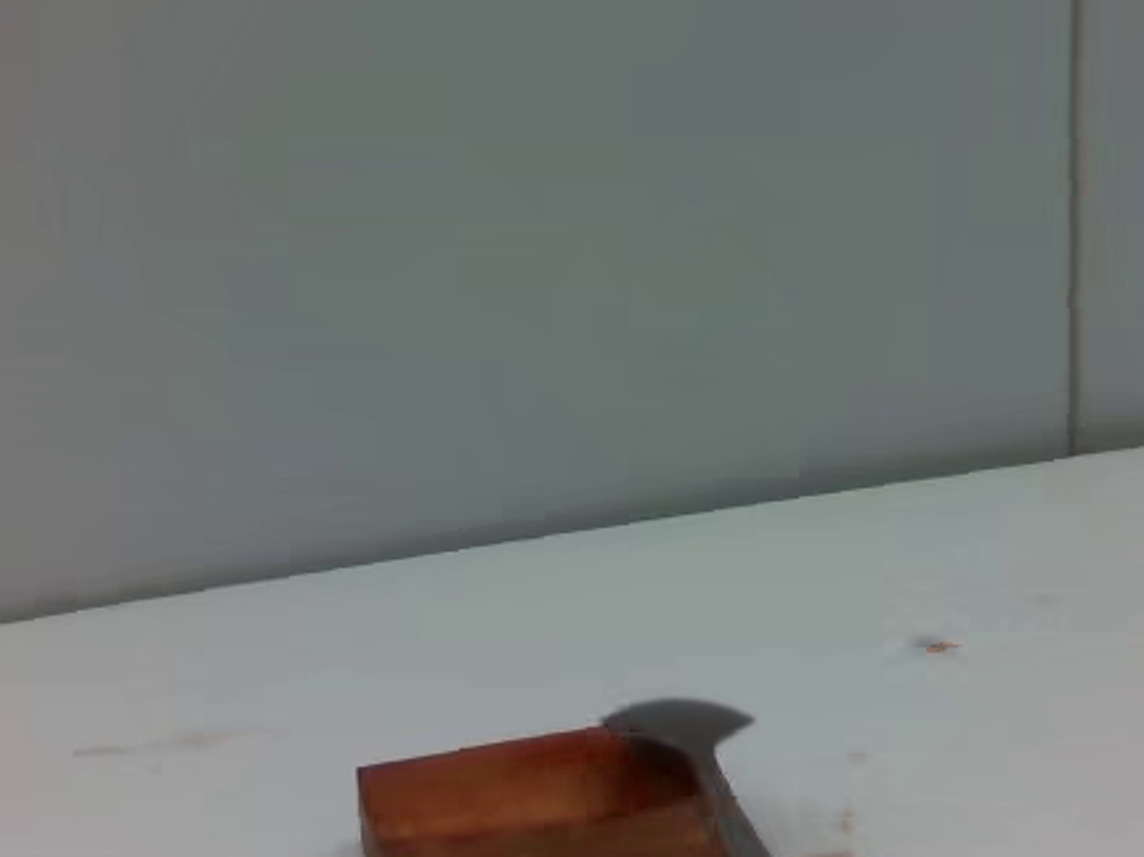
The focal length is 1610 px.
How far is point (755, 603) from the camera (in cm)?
39.3
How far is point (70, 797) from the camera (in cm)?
33.0
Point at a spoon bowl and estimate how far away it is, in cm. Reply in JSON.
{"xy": [683, 723], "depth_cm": 32.2}
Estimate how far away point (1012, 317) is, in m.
0.470
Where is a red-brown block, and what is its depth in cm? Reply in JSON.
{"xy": [537, 818], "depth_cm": 28.4}
